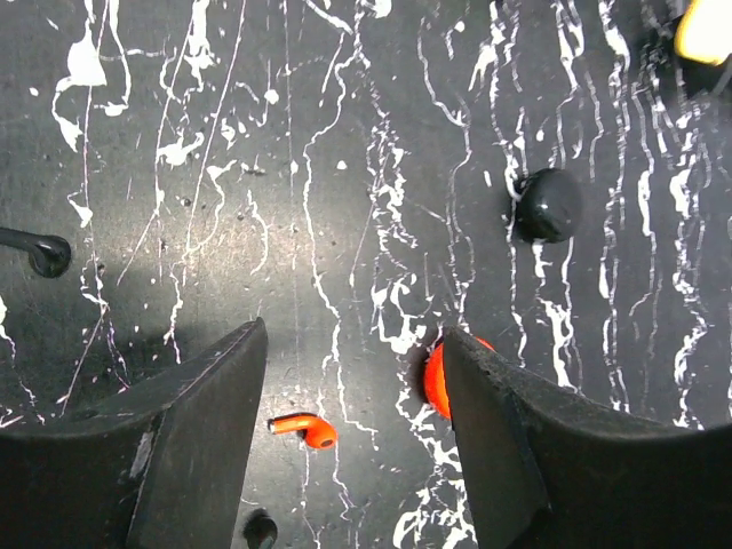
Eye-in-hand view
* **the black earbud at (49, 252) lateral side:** Left.
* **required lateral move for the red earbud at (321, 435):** Left.
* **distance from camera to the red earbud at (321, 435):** 219mm.
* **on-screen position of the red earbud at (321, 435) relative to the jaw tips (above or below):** Below.
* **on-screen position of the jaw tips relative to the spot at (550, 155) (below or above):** Below.
